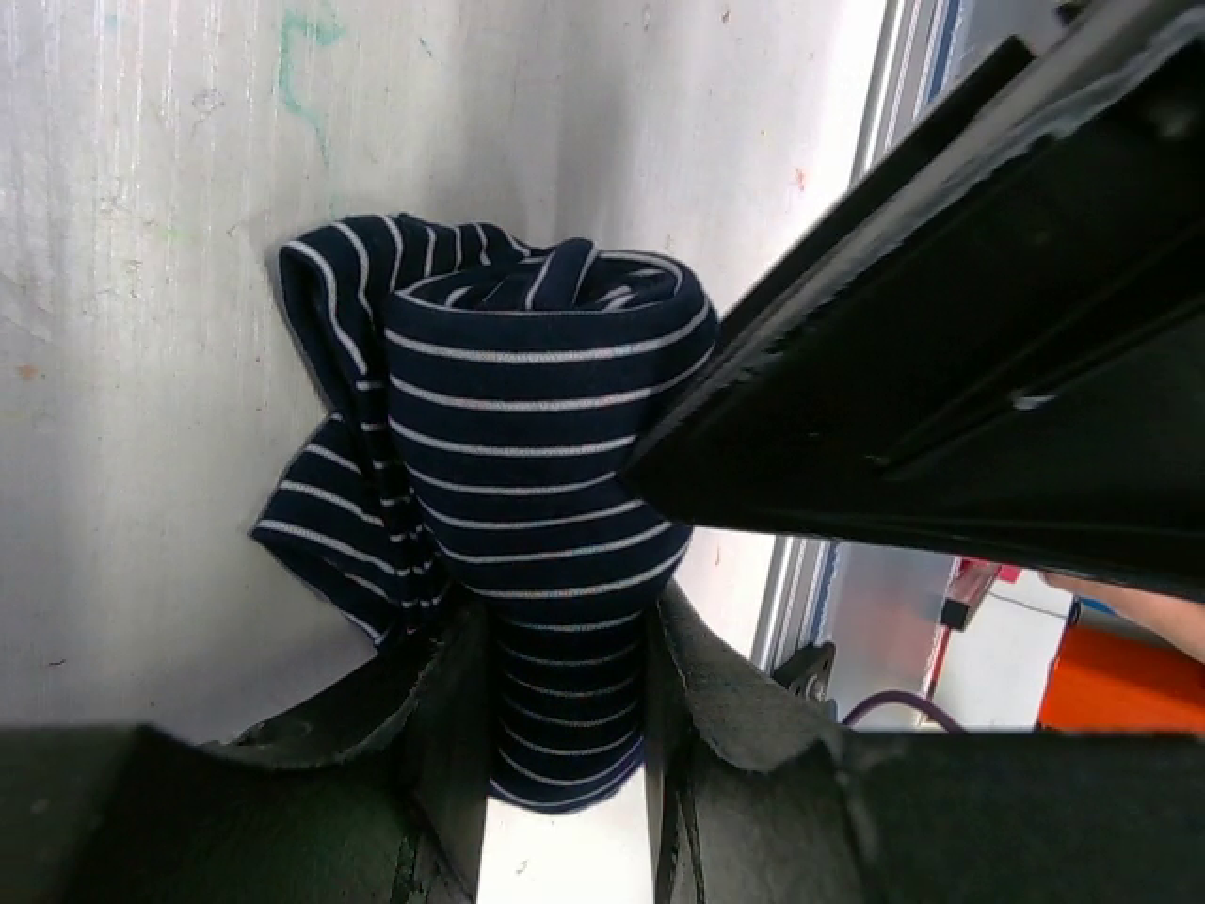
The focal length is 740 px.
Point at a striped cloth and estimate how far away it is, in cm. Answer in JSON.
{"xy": [492, 368], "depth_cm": 10.3}
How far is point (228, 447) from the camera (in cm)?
10.4
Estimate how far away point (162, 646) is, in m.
0.103
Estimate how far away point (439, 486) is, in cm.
11.2
